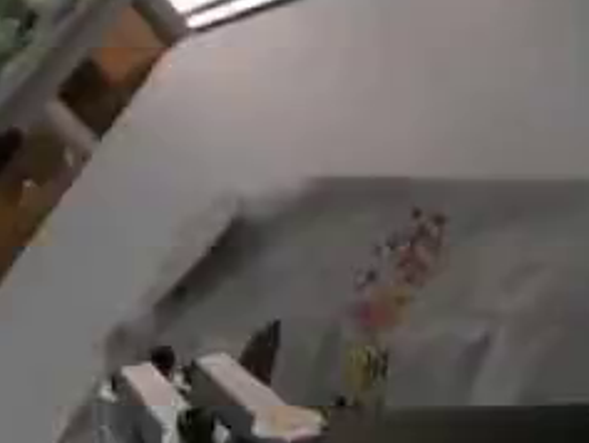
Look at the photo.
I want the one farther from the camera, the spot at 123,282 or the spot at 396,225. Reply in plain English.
From the camera's viewpoint, the farther of the spot at 123,282 and the spot at 396,225 is the spot at 123,282.
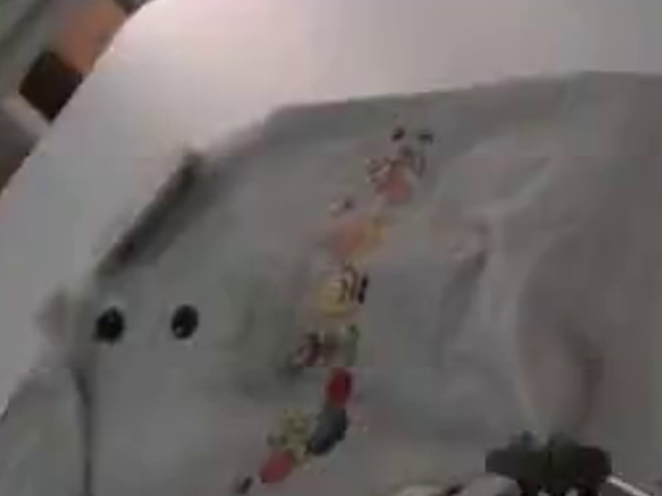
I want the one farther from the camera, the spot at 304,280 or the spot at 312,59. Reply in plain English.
From the camera's viewpoint, the farther of the spot at 304,280 and the spot at 312,59 is the spot at 312,59.
